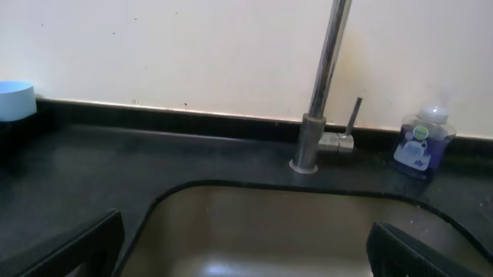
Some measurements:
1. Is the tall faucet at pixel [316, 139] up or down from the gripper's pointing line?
For pointing at the tall faucet at pixel [316, 139], the required vertical shift in the end effector's frame is down.
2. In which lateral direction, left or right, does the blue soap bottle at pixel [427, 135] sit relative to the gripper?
Horizontally, the blue soap bottle at pixel [427, 135] is offset from the gripper to the right.
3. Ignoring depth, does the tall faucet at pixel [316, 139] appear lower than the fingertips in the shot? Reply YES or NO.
NO.
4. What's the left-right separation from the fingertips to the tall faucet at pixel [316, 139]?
With respect to the gripper tips, the lateral displacement of the tall faucet at pixel [316, 139] is 10.6 cm right.
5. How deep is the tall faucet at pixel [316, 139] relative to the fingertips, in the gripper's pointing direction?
To be level with the tall faucet at pixel [316, 139], the gripper must still advance 28.1 cm.
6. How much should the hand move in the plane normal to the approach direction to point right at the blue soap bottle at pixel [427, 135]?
The alignment correction needed for the blue soap bottle at pixel [427, 135] in the gripper frame is 30.2 cm right and 11.9 cm down.
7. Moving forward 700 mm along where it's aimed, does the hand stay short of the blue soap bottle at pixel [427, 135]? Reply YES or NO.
NO.
